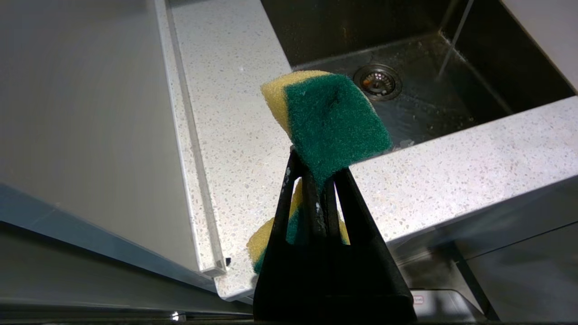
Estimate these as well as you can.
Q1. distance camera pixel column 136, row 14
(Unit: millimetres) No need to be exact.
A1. around 319 mm

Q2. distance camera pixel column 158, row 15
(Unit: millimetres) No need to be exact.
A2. around 429 mm

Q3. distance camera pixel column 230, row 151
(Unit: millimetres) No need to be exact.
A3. around 391 mm

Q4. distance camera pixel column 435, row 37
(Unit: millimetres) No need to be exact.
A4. around 779 mm

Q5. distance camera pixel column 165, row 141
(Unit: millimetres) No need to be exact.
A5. around 295 mm

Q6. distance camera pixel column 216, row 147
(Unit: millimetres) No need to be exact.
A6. around 392 mm

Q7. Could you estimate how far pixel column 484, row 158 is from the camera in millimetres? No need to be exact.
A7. around 374 mm

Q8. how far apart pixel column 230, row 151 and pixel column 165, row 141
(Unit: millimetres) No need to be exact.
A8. around 106 mm

